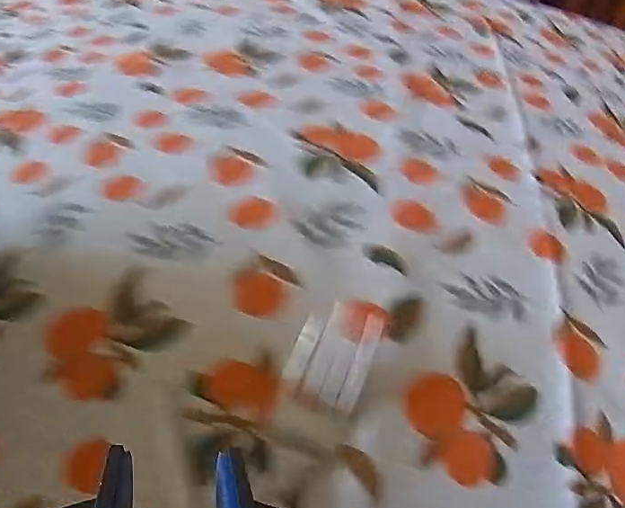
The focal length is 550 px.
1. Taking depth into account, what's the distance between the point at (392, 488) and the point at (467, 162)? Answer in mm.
192
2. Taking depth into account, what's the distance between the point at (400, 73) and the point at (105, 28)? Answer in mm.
254
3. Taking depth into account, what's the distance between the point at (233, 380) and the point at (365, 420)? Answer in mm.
49
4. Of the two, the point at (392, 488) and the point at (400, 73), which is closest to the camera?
point at (392, 488)
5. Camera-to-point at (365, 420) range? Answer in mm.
185
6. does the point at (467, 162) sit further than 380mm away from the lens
No
